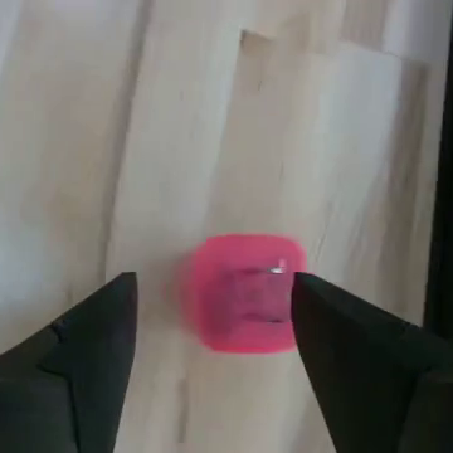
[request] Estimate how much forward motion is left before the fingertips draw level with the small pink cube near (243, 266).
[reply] 0.030 m
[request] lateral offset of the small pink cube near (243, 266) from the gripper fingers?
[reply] right 0.009 m
